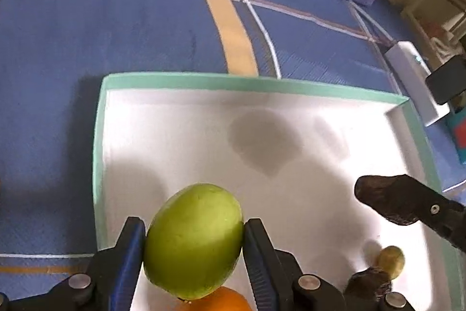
3D dist the white square tray at pixel x=292, y=147 to the smooth round green fruit at pixel x=194, y=234 (cm): 13.4
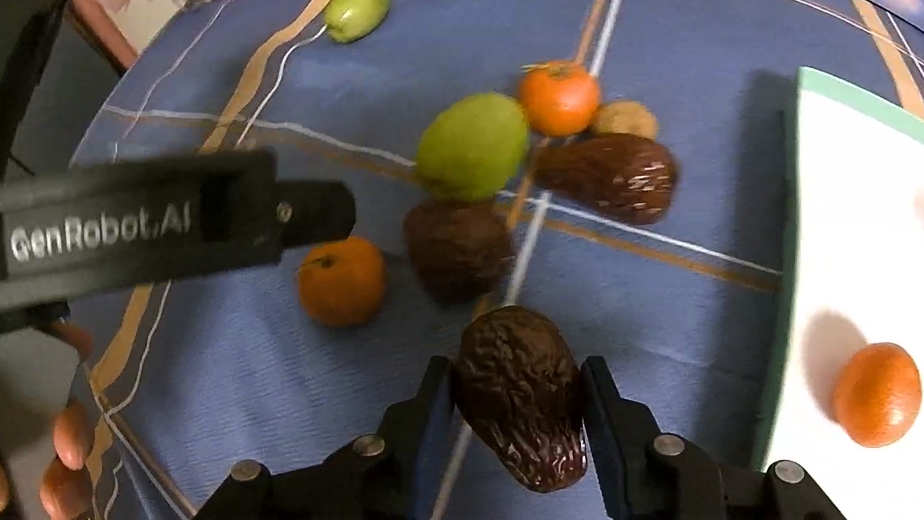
3D dist the tangerine at pixel x=340, y=277 to the large green fruit at pixel x=475, y=143 (cm): 6.8
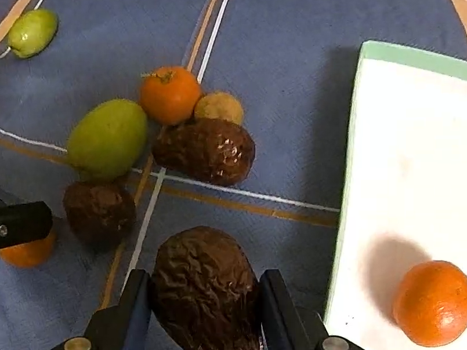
3D dist the large green fruit at pixel x=108, y=142 to the tangerine at pixel x=433, y=303 (cm): 17.0
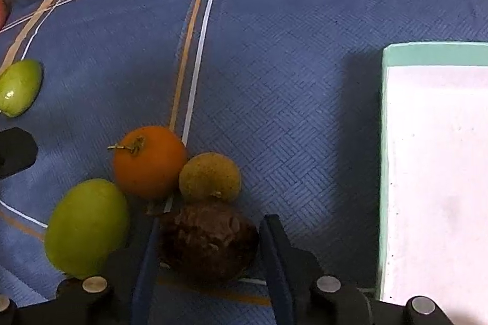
3D dist the partly hidden orange at pixel x=151, y=157 to the small yellow fruit at pixel x=209, y=174 (cm): 2.8
